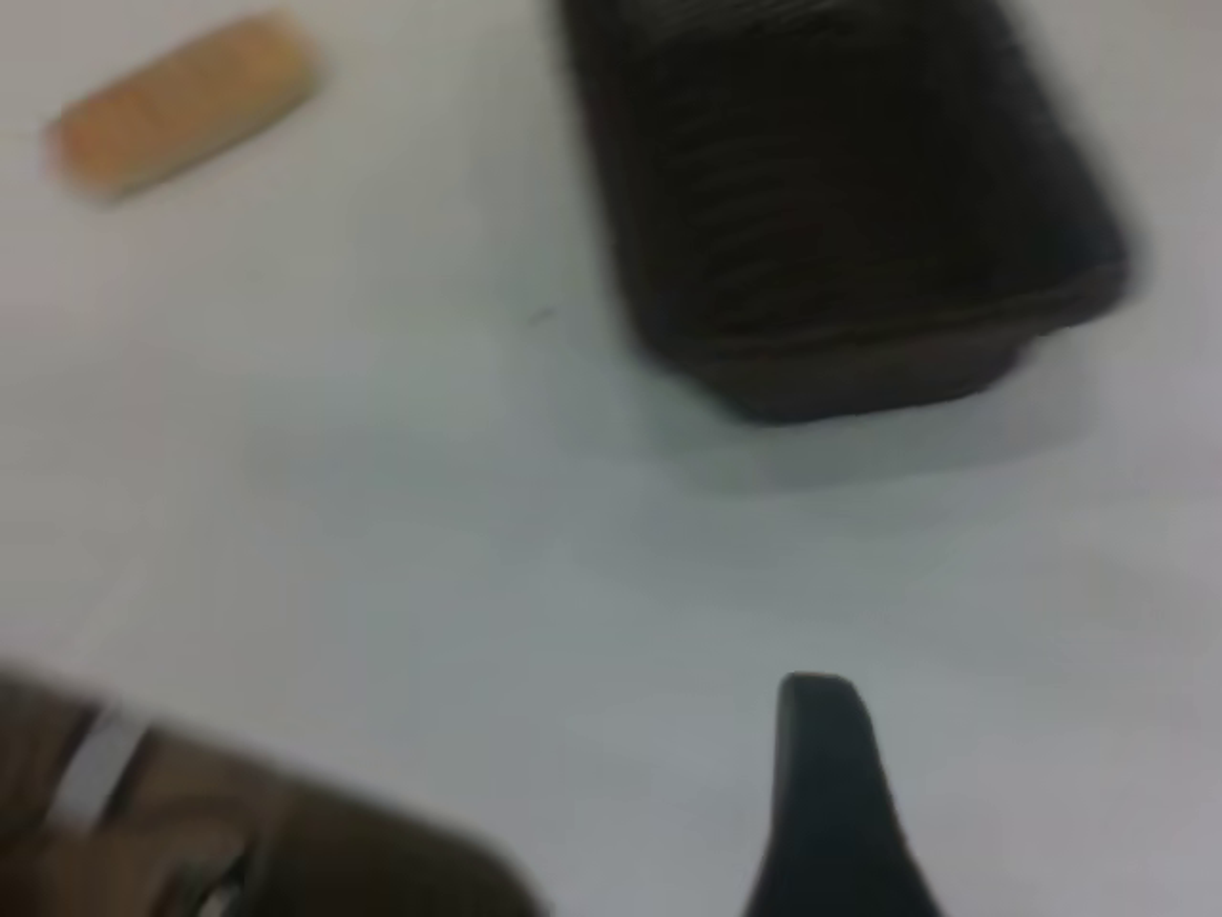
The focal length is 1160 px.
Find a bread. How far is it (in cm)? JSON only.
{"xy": [226, 85], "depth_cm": 63.2}
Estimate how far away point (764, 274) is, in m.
0.550
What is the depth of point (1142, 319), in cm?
53.1
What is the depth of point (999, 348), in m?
0.453
